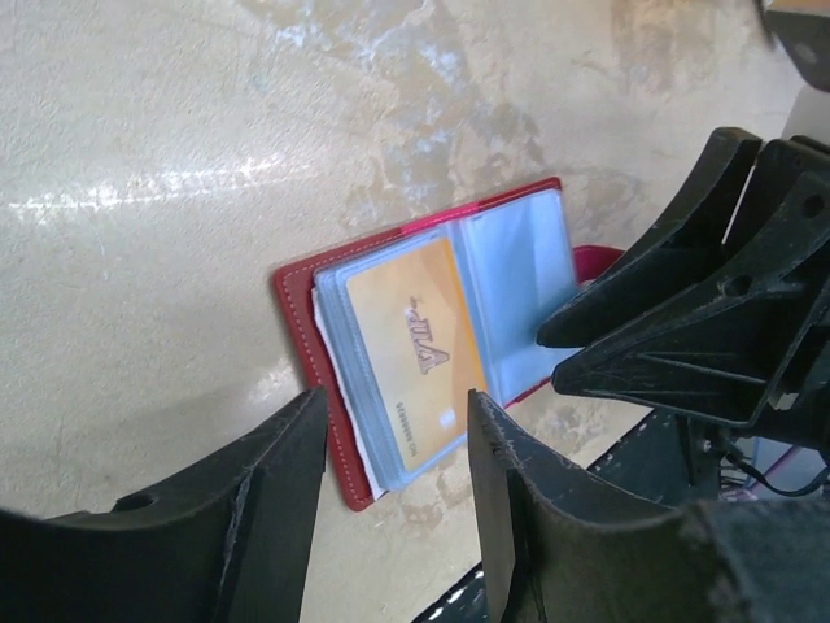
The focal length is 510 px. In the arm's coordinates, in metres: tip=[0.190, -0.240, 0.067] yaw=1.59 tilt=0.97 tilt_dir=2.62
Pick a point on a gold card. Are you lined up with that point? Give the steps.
Gold card: at (407, 299)
Going straight down, the gripper lands at: (320, 375)
Offset right in the picture ≈ 0.035 m
Offset up in the picture ≈ 0.027 m
Picture right, in the arm's axes = (cos(yaw), sin(yaw)) = (cos(1.59), sin(1.59)) = (-0.019, 1.000)
Picture up, in the arm's axes = (-sin(yaw), cos(yaw)) = (-1.000, -0.019)
Move = offset right * picture right + offset up * picture up = 0.035 * (-0.019, 1.000) + 0.027 * (-1.000, -0.019) = (-0.028, 0.034) m
Target = tip + move = (0.190, -0.240) + (-0.028, 0.034) = (0.162, -0.206) m
Distance to move = sqrt((-0.028)^2 + 0.034^2) = 0.044 m
Lined up (within 0.02 m)? 0.044 >= 0.02, so no
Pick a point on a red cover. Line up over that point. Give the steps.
Red cover: at (295, 278)
Going straight down, the gripper lands at: (320, 375)
Offset right in the picture ≈ -0.009 m
Offset up in the picture ≈ 0.035 m
Picture right, in the arm's axes = (cos(yaw), sin(yaw)) = (cos(1.59), sin(1.59)) = (-0.019, 1.000)
Picture up, in the arm's axes = (-sin(yaw), cos(yaw)) = (-1.000, -0.019)
Move = offset right * picture right + offset up * picture up = -0.009 * (-0.019, 1.000) + 0.035 * (-1.000, -0.019) = (-0.035, -0.010) m
Target = tip + move = (0.190, -0.240) + (-0.035, -0.010) = (0.155, -0.250) m
Distance to move = sqrt((-0.035)^2 + (-0.010)^2) = 0.036 m
Lined up to begin with (within 0.02 m)? 0.036 >= 0.02, so no
